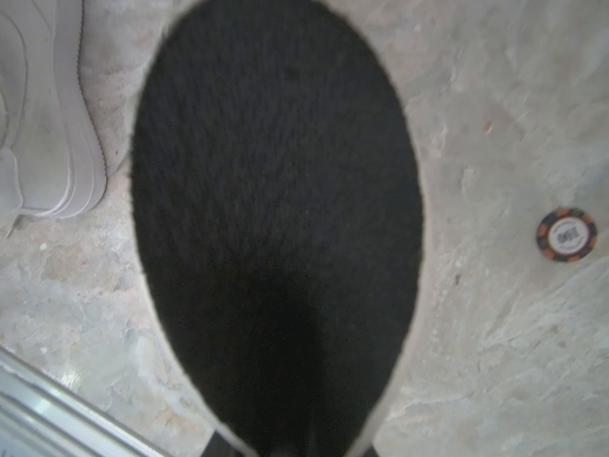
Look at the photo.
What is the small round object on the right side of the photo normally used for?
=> Betting in games like poker
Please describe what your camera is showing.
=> A large dark oval object with a pale rim fills the middle of the view over a marbled stone-like floor, with part of a white shoe at the upper left, a poker chip on the right and a shiny metallic strip at the lower left.
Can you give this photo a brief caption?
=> Dark oval object above a marbled floor
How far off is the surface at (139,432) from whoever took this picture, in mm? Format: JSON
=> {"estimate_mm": 259}
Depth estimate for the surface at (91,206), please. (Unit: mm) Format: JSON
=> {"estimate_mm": 250}
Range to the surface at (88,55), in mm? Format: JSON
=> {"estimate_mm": 258}
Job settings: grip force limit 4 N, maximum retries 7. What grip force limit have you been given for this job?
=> 4 N
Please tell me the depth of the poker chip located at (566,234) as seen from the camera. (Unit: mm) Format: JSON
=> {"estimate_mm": 226}
